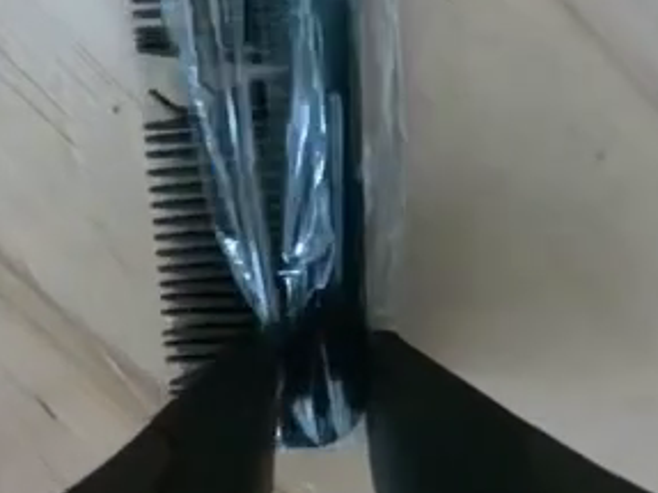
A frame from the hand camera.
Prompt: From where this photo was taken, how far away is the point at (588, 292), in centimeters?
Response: 10.6 centimeters

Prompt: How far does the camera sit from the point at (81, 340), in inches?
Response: 4.0 inches

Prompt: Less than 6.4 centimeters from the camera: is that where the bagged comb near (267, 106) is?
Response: No

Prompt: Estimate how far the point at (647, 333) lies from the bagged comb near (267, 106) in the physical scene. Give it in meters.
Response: 0.062 meters

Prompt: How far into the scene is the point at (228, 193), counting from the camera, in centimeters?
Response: 9.3 centimeters

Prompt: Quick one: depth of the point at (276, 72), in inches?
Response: 3.5 inches

